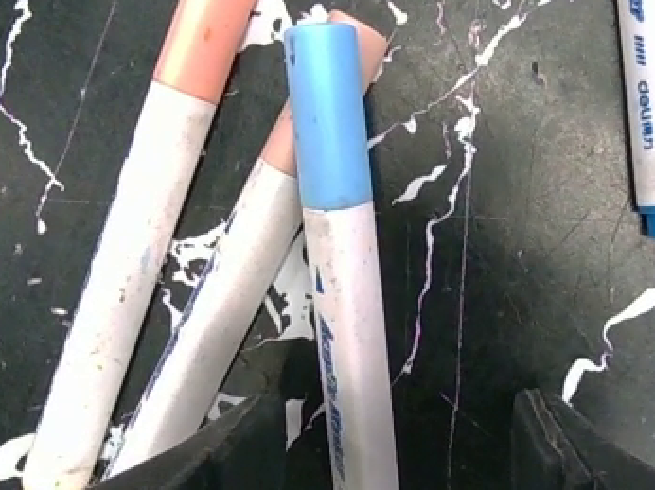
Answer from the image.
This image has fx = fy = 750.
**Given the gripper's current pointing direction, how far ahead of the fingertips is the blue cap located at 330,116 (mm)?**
22 mm

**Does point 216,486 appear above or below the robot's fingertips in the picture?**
below

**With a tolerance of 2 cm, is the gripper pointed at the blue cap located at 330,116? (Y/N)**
N

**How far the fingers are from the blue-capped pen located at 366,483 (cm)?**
1.7 cm

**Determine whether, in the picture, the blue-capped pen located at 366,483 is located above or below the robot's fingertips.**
below

